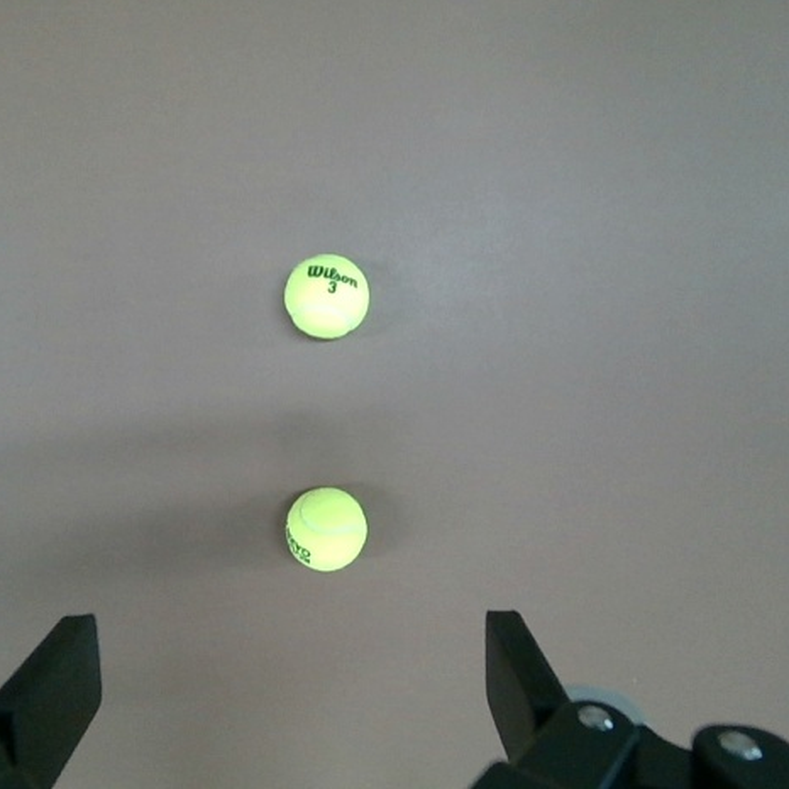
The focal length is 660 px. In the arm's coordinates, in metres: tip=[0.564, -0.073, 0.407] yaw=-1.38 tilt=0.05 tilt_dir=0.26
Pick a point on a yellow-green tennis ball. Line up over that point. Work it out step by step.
Yellow-green tennis ball: at (325, 518)
Spot straight below the gripper: (321, 424)
Offset right in the image ≈ 0.003 m
Offset up in the image ≈ -0.068 m
Image right, in the arm's axes = (cos(yaw), sin(yaw)) = (cos(-1.38), sin(-1.38)) = (0.190, -0.982)
Image up, in the arm's axes = (-sin(yaw), cos(yaw)) = (0.982, 0.190)
Move = offset right × image right + offset up × image up = 0.003 × (0.190, -0.982) + (-0.068) × (0.982, 0.190) = (-0.066, -0.016) m
New position = tip + move = (0.564, -0.073) + (-0.066, -0.016) = (0.498, -0.089) m
Distance to move = √((-0.066)² + (-0.016)²) = 0.068 m
Lined up before moving (within 0.02 m)? 0.068 ≥ 0.02, so no
